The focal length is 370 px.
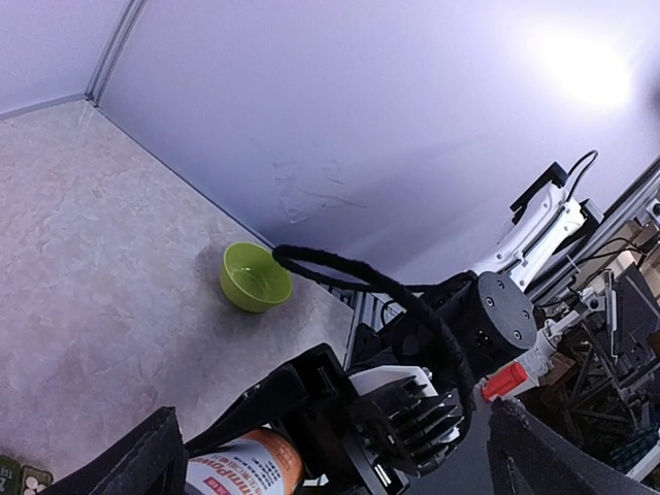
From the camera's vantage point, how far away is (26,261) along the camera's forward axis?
31.8 centimetres

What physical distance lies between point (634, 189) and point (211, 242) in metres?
0.82

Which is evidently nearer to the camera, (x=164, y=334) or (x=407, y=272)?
(x=164, y=334)

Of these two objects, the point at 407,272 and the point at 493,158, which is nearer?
the point at 493,158

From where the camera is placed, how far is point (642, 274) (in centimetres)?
313.9

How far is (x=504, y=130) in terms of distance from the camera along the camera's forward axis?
0.58 m

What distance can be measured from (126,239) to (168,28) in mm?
442

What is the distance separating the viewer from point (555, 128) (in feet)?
1.82

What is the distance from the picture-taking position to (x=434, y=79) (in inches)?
22.16

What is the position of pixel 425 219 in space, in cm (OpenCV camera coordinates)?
(18.0, -5.6, 68.1)

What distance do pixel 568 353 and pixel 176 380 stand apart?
4049 mm

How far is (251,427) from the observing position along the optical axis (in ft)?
0.52

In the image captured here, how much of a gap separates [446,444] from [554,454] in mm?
52

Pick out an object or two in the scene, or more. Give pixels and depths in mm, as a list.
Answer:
- bottle [242, 469]: 142 mm
- lime-green bowl [255, 276]: 553 mm

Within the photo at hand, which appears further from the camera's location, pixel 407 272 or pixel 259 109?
pixel 407 272

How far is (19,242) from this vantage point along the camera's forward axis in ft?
1.06

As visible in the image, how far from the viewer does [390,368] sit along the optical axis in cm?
16.4

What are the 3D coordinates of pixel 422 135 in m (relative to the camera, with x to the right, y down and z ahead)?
(0.161, -0.199, 0.612)
